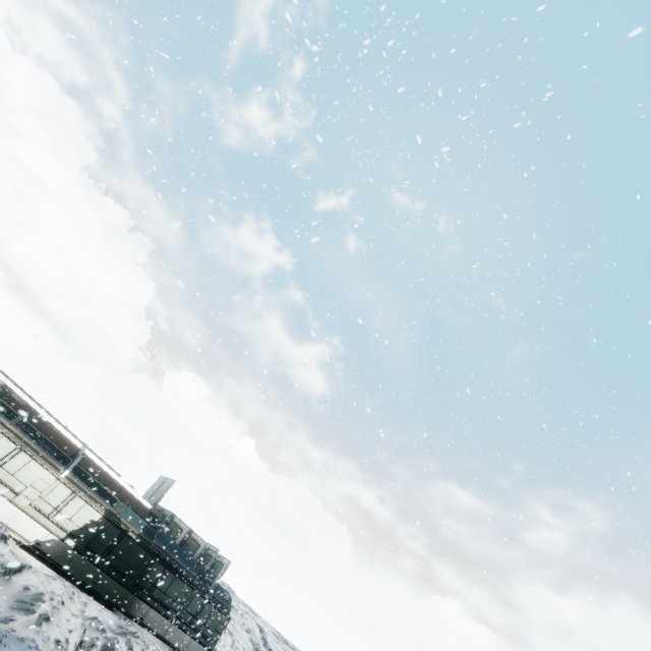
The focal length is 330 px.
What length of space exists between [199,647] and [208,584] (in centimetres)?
303

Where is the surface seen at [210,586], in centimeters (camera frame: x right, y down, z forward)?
(-770, 1740, 2170)

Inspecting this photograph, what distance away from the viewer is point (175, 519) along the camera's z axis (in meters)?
22.2

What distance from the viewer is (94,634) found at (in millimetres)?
14008

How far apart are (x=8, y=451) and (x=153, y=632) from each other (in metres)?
12.9

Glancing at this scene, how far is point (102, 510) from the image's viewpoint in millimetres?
18375

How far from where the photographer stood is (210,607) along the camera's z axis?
20.8 meters

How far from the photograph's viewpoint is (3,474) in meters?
15.9

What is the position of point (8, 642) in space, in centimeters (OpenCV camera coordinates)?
(-1000, 1000, 1027)

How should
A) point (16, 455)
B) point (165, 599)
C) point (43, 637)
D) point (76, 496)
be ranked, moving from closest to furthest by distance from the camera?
point (43, 637), point (16, 455), point (76, 496), point (165, 599)

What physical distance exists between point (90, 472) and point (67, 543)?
385 centimetres

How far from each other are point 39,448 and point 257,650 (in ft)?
109

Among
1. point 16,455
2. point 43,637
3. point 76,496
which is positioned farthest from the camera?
point 76,496

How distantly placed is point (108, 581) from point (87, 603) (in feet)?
5.93

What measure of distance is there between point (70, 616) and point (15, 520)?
5.89m

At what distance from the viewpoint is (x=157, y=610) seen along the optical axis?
18.9m

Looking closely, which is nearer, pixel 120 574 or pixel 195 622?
pixel 120 574

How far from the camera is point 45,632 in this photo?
38.8 ft

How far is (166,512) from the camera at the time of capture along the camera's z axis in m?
22.8

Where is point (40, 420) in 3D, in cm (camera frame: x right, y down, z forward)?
(-1671, 557, 1906)

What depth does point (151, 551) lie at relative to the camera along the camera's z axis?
63.8 feet

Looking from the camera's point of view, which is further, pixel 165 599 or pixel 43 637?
pixel 165 599

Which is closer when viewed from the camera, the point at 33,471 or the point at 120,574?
the point at 33,471
